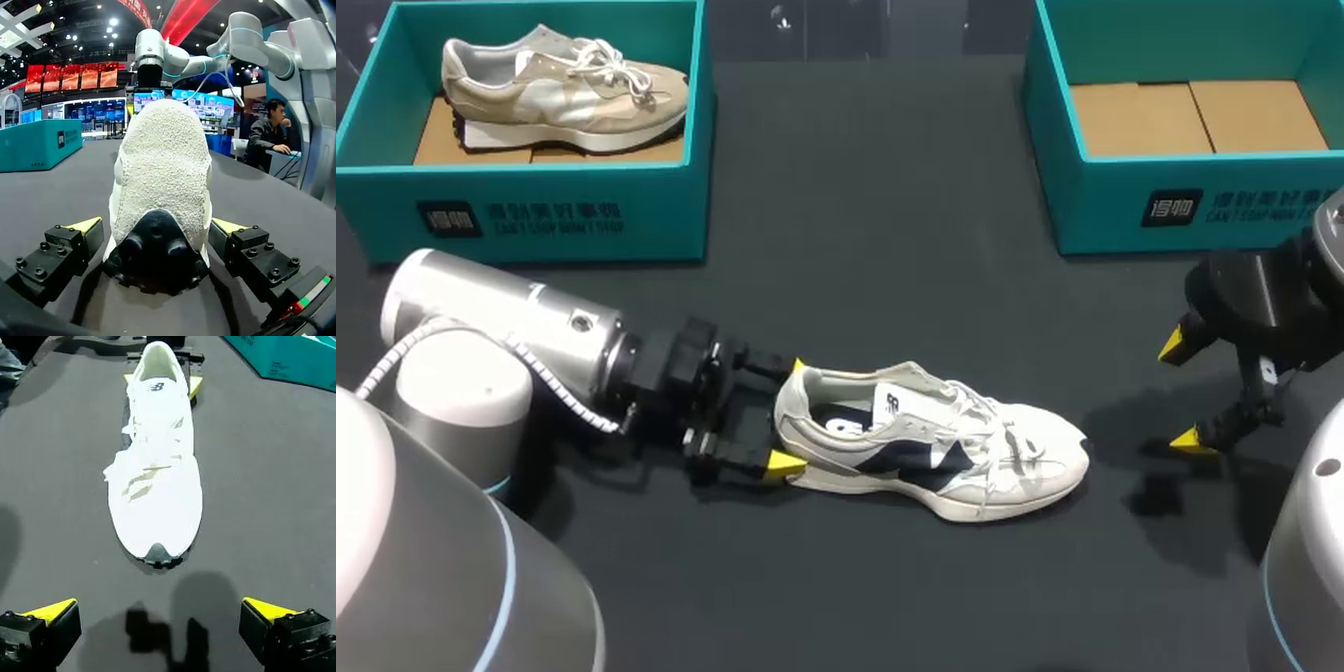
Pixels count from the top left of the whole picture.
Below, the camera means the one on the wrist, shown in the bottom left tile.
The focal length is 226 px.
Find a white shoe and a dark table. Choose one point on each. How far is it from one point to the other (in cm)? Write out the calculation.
White shoe: pixel (153, 469), depth: about 21.7 cm
Dark table: pixel (294, 458), depth: about 30.6 cm
Offset across the image: about 22.7 cm
Depth offset = 30.6 - 21.7 = 8.9 cm
Total distance = sqrt(offset across the image^2 + depth offset^2) = sqrt(22.7^2 + 8.9^2) = 24.4 cm
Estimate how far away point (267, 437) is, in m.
0.324
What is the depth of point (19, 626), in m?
0.062
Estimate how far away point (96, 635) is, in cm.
21.6
